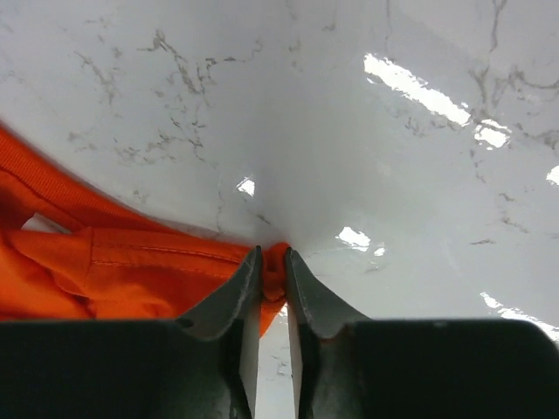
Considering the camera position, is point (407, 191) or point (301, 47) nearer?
point (301, 47)

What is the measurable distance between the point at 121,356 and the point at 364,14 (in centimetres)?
11.5

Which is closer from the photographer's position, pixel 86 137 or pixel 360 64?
pixel 360 64

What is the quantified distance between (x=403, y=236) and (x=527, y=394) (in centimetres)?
11.9

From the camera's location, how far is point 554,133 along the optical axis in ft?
0.390

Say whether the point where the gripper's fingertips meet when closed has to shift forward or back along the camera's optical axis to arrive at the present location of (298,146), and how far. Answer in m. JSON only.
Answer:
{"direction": "back", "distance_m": 0.019}

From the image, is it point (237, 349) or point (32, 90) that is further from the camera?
point (32, 90)

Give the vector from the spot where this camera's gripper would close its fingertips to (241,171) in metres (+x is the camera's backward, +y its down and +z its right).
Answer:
(0.011, -0.036, -0.013)

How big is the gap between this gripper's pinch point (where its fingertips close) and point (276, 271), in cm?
0.7

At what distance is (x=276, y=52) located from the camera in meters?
0.116

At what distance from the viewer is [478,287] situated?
15.3 centimetres

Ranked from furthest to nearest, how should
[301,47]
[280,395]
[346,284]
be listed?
[280,395], [346,284], [301,47]

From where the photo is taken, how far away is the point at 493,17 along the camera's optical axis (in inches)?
4.12

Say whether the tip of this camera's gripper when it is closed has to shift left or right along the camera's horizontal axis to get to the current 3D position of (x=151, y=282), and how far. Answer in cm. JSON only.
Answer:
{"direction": "left", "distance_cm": 5.6}

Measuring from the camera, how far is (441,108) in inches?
4.68

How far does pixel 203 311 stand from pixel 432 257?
10.7cm

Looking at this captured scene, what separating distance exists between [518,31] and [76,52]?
0.489ft

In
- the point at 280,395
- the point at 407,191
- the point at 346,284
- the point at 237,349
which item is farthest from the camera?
the point at 280,395

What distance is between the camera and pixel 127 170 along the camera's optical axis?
0.143 metres

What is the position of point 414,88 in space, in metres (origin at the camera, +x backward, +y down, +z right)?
(-0.117, -0.042, 0.047)

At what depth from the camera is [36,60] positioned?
0.410 feet

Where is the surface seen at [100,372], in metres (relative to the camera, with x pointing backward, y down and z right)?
(-0.031, 0.015, -0.016)

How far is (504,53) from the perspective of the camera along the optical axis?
0.109 metres

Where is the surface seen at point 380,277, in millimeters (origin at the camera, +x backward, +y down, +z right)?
(-156, 31, 47)

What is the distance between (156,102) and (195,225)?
0.054 m

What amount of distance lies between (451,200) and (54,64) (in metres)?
0.160

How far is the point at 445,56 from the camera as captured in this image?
4.37 inches
